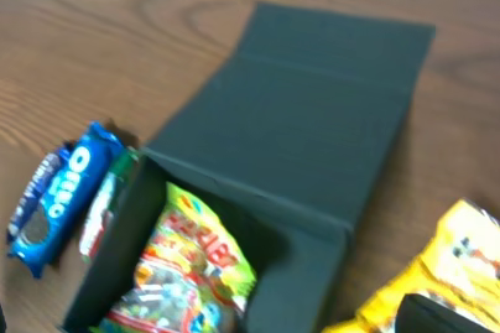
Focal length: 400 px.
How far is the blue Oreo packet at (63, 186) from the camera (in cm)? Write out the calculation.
Actual span ~ 17.6 cm
Opposite edges: (19, 258), (101, 127)
Apparent span = sqrt((101 - 19)**2 + (258 - 127)**2) = 155 px
Depth = focal length * actual span / apparent span = 400 * 17.6 / 155 = 45.4 cm
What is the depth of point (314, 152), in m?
0.35
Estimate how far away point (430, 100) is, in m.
0.38
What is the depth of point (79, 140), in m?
0.48
